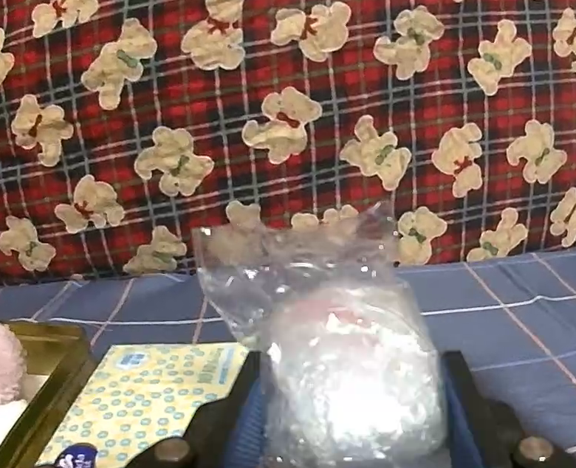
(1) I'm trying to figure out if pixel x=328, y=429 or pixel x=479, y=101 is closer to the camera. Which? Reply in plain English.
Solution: Pixel x=328, y=429 sits closer.
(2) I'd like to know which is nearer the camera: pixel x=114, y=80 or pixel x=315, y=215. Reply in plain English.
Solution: Closer: pixel x=114, y=80
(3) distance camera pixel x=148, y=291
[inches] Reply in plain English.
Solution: Estimated at 17.1in.
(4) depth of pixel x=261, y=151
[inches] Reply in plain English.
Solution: 16.9in or so.
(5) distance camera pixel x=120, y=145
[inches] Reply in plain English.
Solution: About 16.3in.
